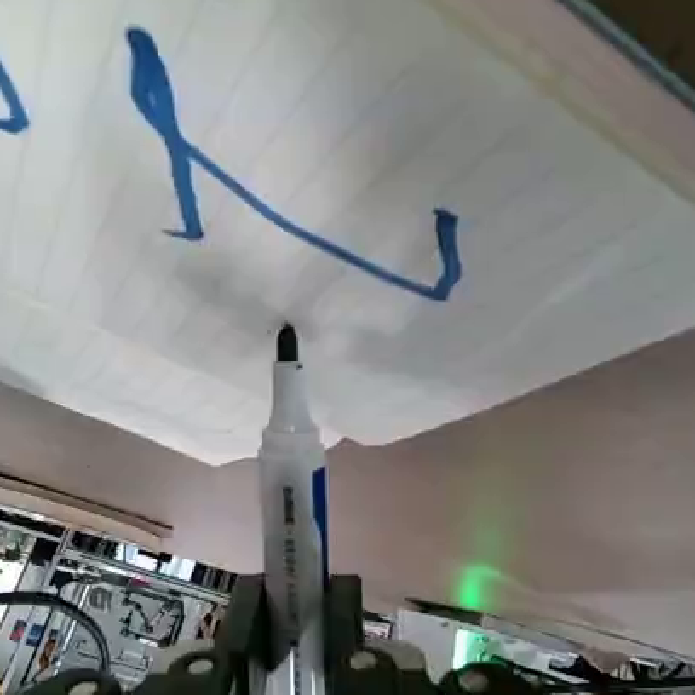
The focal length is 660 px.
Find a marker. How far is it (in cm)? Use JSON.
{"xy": [293, 453], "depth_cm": 13.3}
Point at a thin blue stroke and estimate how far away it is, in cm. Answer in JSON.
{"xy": [154, 96], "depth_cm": 9.2}
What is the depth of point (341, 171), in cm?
9.7
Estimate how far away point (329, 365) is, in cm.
16.2
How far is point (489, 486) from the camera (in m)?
0.252
